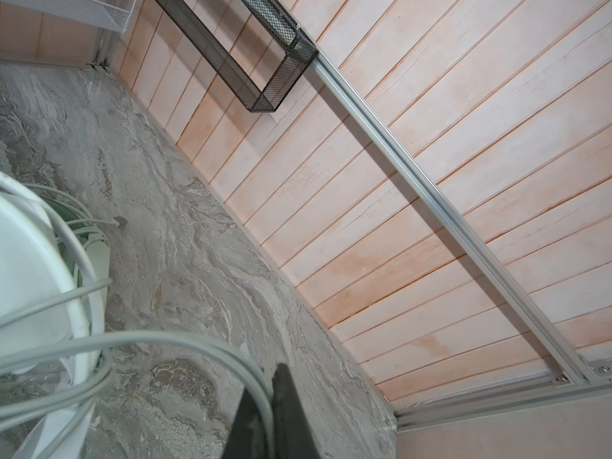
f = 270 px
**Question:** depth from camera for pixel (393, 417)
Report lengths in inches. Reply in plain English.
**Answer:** The estimated depth of pixel (393, 417) from the camera is 28.1 in.

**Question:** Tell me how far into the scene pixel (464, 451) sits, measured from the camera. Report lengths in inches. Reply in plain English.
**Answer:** The scene depth at pixel (464, 451) is 24.5 in.

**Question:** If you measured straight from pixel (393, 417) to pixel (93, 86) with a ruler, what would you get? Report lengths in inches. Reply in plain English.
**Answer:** Measured point to point, pixel (393, 417) and pixel (93, 86) are 41.2 in apart.

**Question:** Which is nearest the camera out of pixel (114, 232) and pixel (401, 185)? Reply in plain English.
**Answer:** Of the two, pixel (114, 232) and pixel (401, 185), the one nearest the camera is pixel (114, 232).

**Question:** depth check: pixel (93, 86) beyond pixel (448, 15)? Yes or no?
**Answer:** yes

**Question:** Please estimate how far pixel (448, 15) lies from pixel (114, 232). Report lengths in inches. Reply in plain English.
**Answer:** Going straight from pixel (448, 15) to pixel (114, 232) covers 25.7 in.

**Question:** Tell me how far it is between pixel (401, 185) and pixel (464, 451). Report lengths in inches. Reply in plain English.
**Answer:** Pixel (464, 451) lies at a distance from pixel (401, 185) of about 21.1 in.

